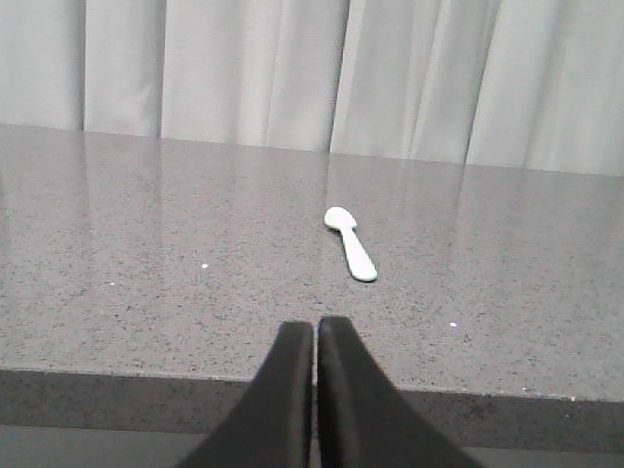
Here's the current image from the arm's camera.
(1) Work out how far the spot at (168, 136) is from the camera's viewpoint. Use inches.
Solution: 36.2 inches
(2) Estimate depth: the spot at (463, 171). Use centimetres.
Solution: 89.9 centimetres
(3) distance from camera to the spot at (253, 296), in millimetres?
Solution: 436 millimetres
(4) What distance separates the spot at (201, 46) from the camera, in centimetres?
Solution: 87.8 centimetres
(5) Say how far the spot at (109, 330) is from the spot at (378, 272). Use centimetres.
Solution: 22.8 centimetres
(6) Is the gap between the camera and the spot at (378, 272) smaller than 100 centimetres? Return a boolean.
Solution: True
